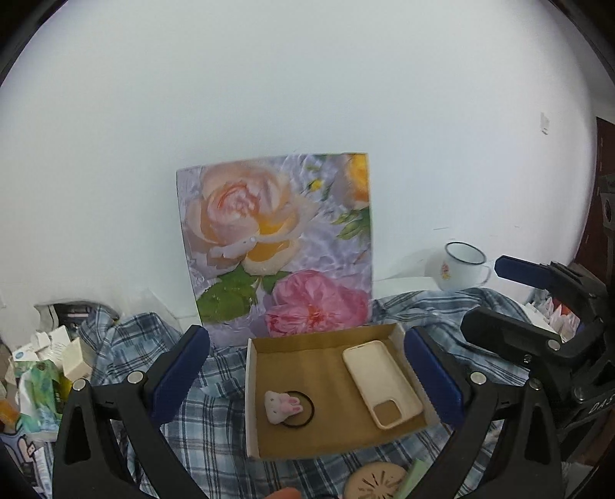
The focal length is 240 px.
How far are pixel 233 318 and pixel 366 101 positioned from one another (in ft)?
1.44

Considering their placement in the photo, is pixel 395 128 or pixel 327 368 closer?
pixel 327 368

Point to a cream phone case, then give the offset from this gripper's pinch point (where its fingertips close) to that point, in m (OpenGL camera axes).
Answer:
[381,380], offset (0.110, -0.145, -0.175)

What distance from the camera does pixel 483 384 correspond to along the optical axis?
5.7 centimetres

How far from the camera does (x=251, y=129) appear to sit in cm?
32.0

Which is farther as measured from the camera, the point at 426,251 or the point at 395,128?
the point at 426,251

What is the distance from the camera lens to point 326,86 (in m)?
0.32

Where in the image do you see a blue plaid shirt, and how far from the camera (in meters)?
[215, 433], 0.232 meters

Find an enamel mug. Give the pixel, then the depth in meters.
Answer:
(461, 265), 0.426 meters

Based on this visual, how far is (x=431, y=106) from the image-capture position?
0.37m

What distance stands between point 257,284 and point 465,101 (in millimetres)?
623

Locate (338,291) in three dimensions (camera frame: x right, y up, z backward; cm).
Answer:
(5.1, -5.3, -38.3)

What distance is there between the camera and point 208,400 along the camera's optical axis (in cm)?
27.3

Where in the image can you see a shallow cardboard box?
(253, 387)

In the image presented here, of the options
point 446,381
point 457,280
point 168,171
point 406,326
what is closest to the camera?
point 446,381

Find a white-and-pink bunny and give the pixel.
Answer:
(282,406)

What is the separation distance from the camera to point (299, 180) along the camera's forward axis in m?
0.33

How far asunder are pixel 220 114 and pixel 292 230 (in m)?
0.22

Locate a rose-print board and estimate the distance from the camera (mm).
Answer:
(281, 245), 350 mm

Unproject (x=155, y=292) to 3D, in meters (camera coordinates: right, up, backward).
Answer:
(-0.302, -0.066, -0.396)

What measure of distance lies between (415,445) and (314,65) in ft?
1.90

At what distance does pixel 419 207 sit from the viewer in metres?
0.48

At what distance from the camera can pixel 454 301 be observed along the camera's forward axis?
412 mm
